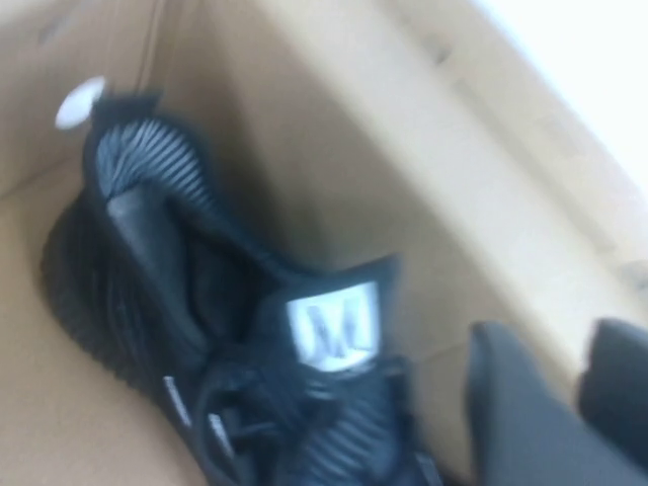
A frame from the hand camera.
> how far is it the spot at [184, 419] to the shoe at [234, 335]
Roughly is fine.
3 cm
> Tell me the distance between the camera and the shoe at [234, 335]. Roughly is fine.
22 cm
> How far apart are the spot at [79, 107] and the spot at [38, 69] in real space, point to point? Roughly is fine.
4 cm
